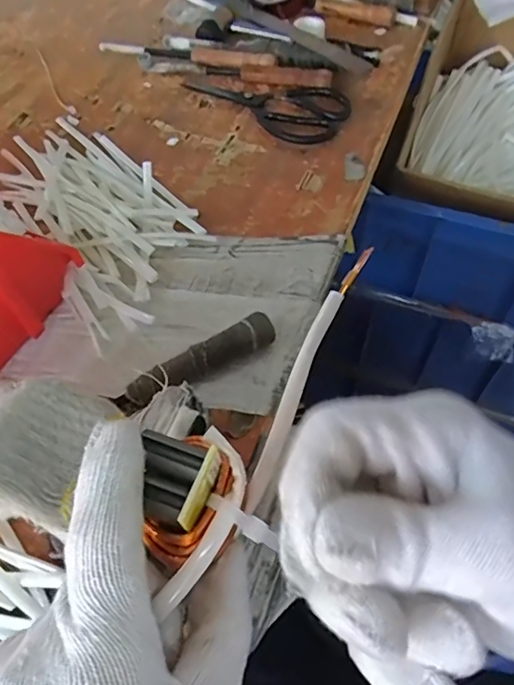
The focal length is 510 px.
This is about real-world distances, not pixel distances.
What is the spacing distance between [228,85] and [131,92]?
139 millimetres

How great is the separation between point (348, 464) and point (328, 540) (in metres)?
0.028

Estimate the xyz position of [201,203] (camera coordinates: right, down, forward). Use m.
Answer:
(-0.061, -0.153, 0.563)

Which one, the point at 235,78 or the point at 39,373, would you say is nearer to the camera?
the point at 39,373

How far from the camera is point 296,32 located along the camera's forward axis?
2.484 ft

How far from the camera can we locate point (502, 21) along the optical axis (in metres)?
0.843

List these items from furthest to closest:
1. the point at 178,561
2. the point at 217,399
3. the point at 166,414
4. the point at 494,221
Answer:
the point at 494,221
the point at 217,399
the point at 166,414
the point at 178,561

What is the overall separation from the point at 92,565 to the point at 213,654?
62 mm

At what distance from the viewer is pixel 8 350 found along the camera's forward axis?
1.456 feet

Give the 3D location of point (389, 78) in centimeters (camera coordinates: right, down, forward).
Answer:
(19.0, -38.0, 73.5)

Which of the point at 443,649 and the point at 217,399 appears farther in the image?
the point at 217,399

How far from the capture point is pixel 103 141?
0.623 meters

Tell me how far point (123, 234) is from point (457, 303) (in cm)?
54.5

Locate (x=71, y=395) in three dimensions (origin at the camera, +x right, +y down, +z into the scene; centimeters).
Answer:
(-10.9, 3.1, 30.1)

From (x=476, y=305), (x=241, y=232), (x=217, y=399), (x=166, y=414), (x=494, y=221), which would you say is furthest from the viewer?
(x=476, y=305)

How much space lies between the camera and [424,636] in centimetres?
16.6

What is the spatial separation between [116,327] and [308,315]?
0.573ft

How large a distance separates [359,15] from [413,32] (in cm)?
9.7

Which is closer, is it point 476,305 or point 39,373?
point 39,373

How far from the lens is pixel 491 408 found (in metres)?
1.000

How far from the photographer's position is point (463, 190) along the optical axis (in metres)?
0.691

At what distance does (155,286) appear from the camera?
49.3 centimetres

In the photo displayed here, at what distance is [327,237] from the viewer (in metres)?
0.529
